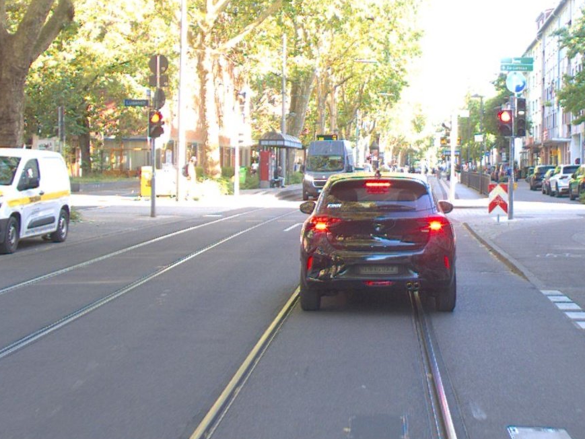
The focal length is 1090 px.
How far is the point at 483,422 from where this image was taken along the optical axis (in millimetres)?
6643

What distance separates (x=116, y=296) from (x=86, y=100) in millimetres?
56191

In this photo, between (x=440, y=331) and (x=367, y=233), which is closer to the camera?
(x=440, y=331)

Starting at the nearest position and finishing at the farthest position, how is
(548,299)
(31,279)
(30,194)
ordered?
(548,299)
(31,279)
(30,194)

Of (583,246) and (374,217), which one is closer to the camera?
(374,217)

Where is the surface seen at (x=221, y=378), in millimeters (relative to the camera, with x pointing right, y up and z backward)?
(-510, -1100, -8100)

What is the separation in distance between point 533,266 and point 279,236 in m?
8.78

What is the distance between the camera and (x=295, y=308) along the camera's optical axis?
486 inches

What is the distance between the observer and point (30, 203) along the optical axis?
20.8 meters

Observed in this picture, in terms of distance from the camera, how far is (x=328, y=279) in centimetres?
1109

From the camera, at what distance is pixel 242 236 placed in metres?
24.2

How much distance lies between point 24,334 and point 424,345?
12.0 feet

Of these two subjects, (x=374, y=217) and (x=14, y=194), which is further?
(x=14, y=194)

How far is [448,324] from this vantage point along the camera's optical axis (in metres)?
10.6

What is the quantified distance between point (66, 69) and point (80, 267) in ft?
161

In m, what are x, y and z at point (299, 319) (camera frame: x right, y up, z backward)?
(0.08, -0.98, -11.28)

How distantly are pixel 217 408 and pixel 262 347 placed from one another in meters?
2.27

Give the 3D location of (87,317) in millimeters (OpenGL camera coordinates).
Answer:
(-2053, -936, -11348)

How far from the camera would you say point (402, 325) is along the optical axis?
34.6 feet

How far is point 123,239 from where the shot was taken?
77.8ft

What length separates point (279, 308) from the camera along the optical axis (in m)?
12.0

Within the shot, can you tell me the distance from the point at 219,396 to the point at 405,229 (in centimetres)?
395

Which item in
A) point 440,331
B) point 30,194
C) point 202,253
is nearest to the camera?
point 440,331
